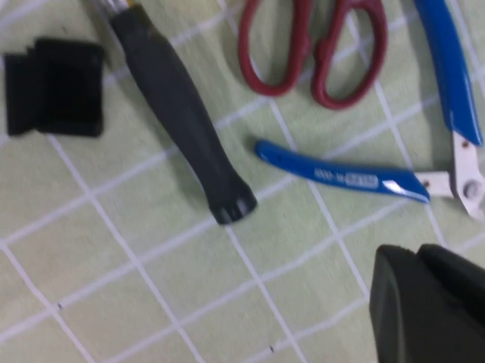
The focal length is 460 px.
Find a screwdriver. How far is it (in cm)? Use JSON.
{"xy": [178, 114], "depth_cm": 19.5}
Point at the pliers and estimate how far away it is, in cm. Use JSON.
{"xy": [364, 178], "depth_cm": 22.5}
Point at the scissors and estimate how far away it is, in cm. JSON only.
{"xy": [299, 47], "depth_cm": 20.7}
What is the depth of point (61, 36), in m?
0.200
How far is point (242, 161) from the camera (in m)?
0.225
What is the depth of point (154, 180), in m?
0.222
